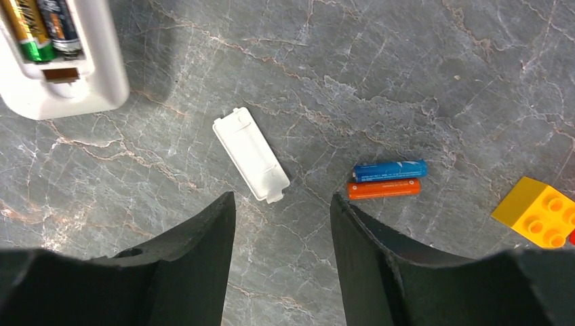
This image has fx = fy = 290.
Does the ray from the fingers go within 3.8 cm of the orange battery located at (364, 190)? no
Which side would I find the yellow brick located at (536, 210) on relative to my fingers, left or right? right
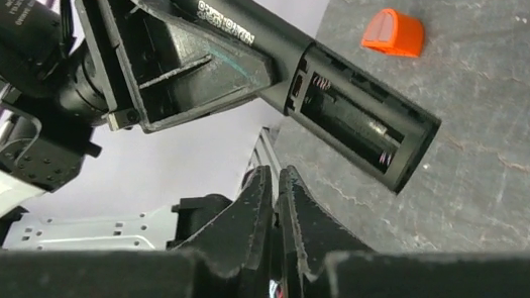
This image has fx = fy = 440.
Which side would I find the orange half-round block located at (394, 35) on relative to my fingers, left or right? right
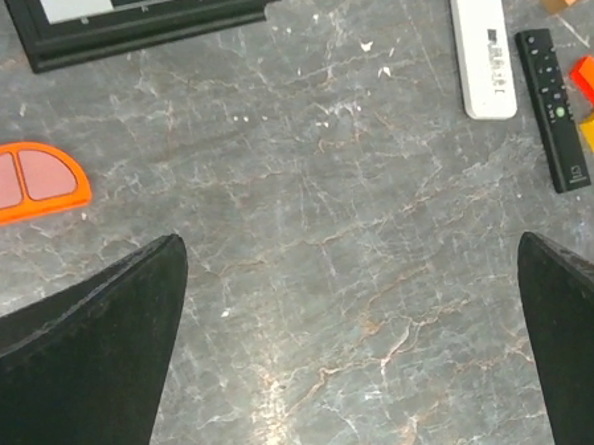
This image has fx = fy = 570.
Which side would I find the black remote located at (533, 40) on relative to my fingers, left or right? right
